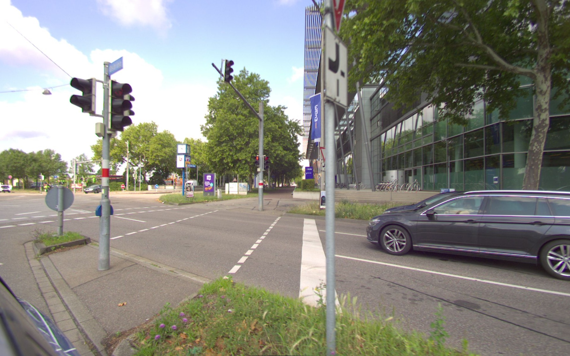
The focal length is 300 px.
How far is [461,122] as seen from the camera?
64.1m

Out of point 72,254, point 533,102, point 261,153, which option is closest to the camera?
point 72,254

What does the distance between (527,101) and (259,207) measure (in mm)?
15562

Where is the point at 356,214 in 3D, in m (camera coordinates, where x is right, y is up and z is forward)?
(3.35, -1.64, 13.13)

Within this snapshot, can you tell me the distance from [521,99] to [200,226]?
14328 mm

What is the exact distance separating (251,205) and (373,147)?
3601 centimetres

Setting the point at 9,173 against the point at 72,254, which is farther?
the point at 9,173

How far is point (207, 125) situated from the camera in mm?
42500

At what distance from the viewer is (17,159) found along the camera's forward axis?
60.4m

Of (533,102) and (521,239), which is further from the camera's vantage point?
(533,102)

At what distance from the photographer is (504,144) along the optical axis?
4035 cm

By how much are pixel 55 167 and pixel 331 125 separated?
224 feet

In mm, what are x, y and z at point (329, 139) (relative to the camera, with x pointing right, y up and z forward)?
(5293, 3941, 31986)

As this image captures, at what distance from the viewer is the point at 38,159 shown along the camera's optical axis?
204ft

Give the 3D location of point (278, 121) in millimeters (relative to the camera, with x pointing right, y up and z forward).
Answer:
(-345, 6942, 37779)

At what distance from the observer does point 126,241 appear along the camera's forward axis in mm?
8235

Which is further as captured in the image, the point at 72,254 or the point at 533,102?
the point at 533,102

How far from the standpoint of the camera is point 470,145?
79.3 feet

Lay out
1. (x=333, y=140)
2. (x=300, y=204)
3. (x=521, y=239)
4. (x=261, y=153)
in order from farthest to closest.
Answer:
(x=261, y=153)
(x=333, y=140)
(x=300, y=204)
(x=521, y=239)

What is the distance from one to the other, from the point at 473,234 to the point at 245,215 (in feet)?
38.6

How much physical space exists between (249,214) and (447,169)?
65553 millimetres

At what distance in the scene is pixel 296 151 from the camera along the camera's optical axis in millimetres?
44264

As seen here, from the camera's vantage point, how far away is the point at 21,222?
1228cm
